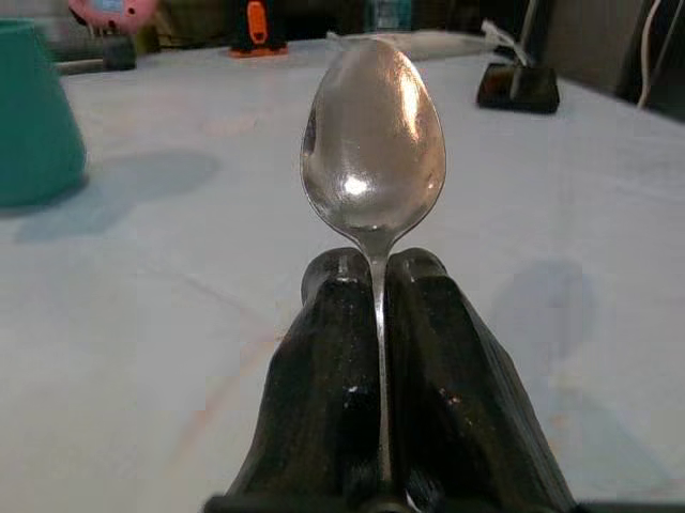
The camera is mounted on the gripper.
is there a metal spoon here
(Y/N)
Y
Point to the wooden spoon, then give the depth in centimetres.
Not in frame
